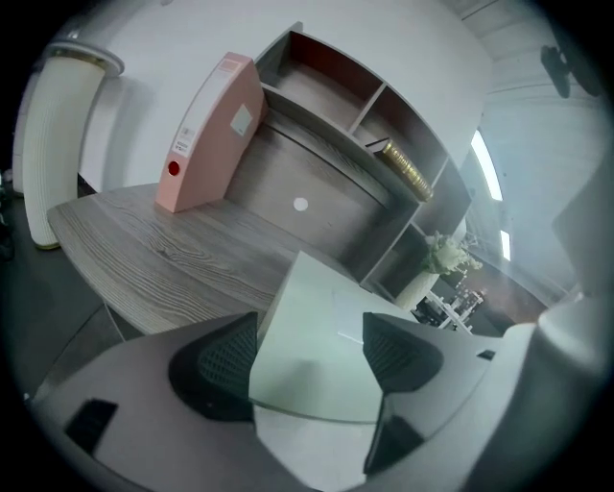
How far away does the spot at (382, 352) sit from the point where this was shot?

6.4 cm

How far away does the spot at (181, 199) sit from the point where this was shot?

22.5 cm

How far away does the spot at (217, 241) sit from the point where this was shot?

24.2 cm

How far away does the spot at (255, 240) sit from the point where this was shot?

33.0 cm

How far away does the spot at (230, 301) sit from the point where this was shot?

16.5 cm

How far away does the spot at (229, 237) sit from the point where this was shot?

27.7 cm

